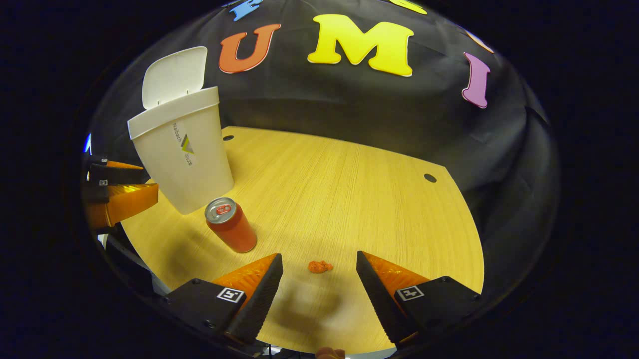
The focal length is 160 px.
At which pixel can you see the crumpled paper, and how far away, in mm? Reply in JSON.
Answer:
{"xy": [319, 267], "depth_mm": 222}

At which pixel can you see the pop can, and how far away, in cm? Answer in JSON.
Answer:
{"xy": [230, 226], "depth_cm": 17.2}

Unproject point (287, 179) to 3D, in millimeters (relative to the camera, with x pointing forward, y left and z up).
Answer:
(399, 84, 14)

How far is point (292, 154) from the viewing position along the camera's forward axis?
1.609 ft

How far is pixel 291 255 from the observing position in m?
0.246

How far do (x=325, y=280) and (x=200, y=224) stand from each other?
0.920 ft

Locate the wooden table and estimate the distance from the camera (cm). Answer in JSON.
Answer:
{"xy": [349, 189], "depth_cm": 38.7}

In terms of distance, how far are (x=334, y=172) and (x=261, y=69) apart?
0.518 meters

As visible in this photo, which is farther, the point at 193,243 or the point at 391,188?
the point at 391,188

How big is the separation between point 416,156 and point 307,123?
1.478 ft

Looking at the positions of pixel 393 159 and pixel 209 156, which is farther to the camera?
pixel 393 159

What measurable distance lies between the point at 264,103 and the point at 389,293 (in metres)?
0.681

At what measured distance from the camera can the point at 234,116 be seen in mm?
589

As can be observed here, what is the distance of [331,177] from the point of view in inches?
16.52

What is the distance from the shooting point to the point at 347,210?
0.335 meters

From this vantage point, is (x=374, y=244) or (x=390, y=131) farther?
(x=390, y=131)

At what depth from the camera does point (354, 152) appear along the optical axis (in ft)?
1.736

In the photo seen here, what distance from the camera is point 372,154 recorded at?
1.756 ft

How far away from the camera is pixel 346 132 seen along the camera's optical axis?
55.6cm

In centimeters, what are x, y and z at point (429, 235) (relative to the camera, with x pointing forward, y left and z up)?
(28.4, -24.7, -13.2)

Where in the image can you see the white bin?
(182,159)
